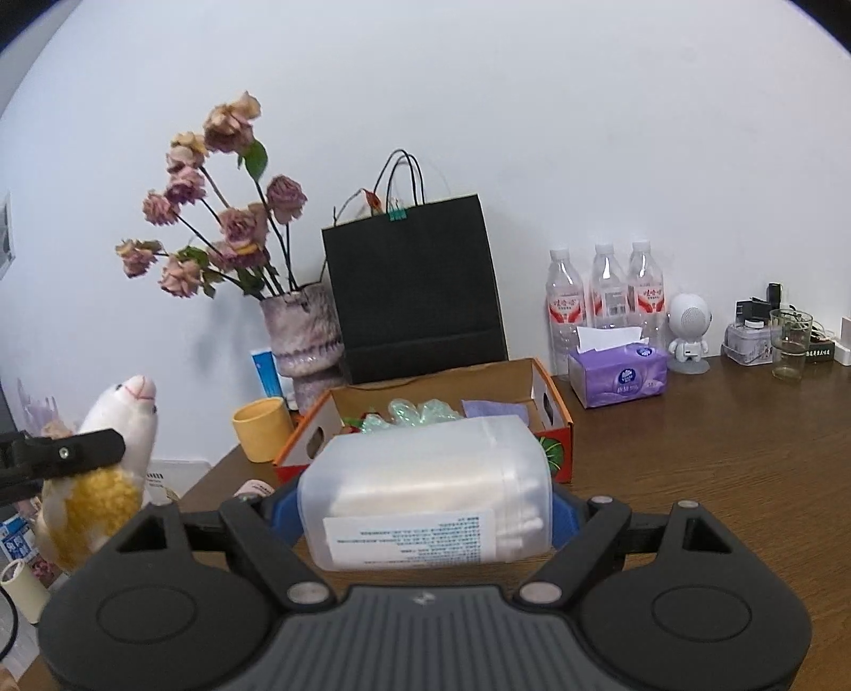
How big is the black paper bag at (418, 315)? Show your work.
Actual size ≈ 24.8 cm
Opposite edges: (400, 212), (428, 372)
Size in pixels = √((428 − 400)² + (372 − 212)²) = 162 px
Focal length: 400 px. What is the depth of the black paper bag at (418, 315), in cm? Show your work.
Depth = focal length × actual size / size in pixels = 400 × 24.8 / 162 = 61.2 cm
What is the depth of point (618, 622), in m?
0.045
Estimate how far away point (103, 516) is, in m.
0.142
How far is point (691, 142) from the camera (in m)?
0.478
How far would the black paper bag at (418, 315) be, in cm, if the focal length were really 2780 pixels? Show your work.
Depth = focal length × actual size / size in pixels = 2780 × 24.8 / 162 = 425.6 cm
